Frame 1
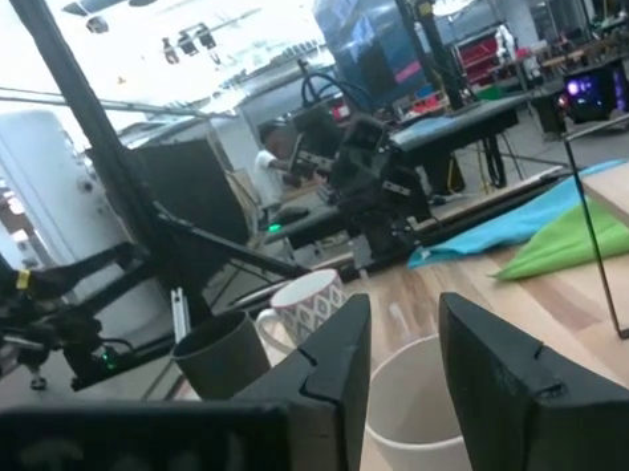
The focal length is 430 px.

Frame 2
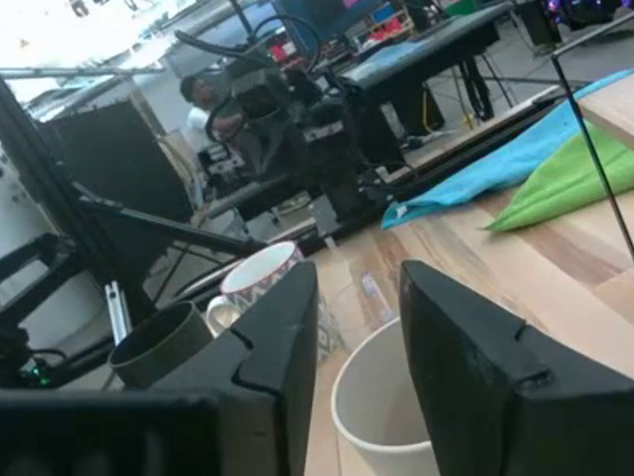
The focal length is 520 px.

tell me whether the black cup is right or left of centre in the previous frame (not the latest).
left
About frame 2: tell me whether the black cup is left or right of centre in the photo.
left
